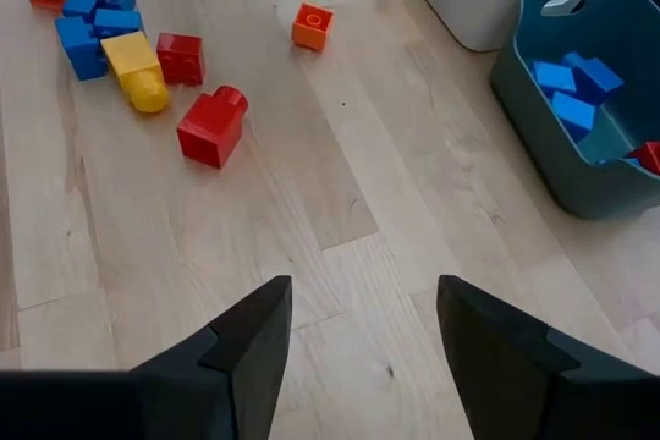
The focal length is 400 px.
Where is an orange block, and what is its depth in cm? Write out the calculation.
Pixel: (315, 17)
Edge pixels: (295, 21), (327, 32)
Size in pixels = √((327 − 295)² + (32 − 21)²) = 34 px
Real size ≈ 3.1 cm
Depth = focal length × real size ÷ size in pixels = 400 × 3.1 ÷ 34 = 36.5 cm
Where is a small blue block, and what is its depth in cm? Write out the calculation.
Pixel: (576, 111)
Edge pixels: (562, 93), (589, 131)
Size in pixels = √((589 − 562)² + (131 − 93)²) = 47 px
Real size ≈ 4.1 cm
Depth = focal length × real size ÷ size in pixels = 400 × 4.1 ÷ 47 = 34.9 cm
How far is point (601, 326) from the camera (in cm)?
29.0
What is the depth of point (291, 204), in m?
0.293
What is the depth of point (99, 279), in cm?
24.7
